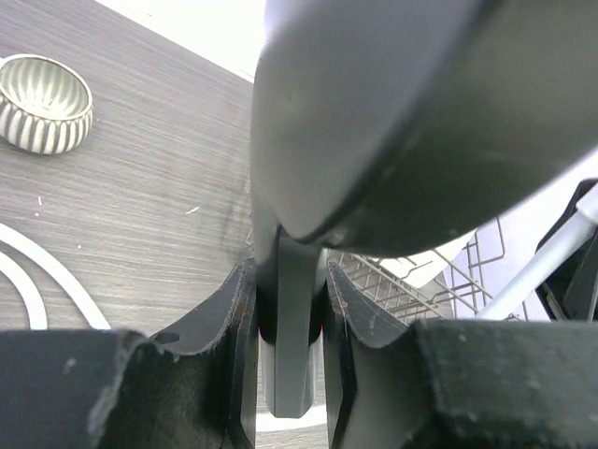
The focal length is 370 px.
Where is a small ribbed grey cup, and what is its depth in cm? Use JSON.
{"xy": [50, 88], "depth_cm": 42.1}
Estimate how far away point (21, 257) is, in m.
0.380
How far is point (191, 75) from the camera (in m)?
0.640
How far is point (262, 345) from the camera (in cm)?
13.3
